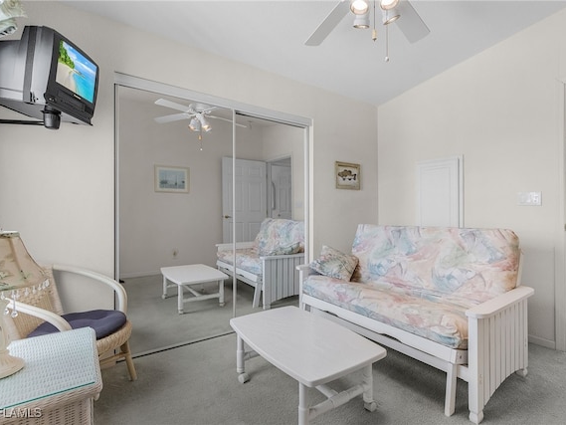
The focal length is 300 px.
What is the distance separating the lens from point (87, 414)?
110 cm

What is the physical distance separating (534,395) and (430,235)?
4.10ft

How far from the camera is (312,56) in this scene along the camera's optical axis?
9.72ft

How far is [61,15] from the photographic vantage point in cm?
218

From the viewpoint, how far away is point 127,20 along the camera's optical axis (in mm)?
2379

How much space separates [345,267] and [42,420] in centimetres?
231

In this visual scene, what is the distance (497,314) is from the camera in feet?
5.67

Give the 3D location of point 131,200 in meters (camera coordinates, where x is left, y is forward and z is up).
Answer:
(1.26, 2.56, 0.10)

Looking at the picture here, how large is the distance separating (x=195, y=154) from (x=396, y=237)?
6.79ft

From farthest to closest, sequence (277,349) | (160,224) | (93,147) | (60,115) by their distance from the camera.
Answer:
(160,224) > (93,147) > (60,115) > (277,349)

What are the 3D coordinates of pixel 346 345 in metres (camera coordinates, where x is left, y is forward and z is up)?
(-0.35, 1.66, -0.74)

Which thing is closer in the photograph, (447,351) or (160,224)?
(447,351)

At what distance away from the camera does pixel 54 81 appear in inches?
69.1

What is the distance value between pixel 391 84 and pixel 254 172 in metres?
1.92

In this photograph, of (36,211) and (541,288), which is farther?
(541,288)

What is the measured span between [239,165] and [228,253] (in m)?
0.89

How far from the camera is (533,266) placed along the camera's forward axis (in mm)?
2596

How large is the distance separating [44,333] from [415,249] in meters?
2.73

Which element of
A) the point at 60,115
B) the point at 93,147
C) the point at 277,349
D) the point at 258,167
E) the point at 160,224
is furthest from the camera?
the point at 258,167

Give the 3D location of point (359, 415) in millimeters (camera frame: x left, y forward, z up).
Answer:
(-429, 1673, -1132)

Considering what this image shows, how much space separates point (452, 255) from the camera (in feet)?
7.85

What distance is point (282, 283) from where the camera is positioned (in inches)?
131
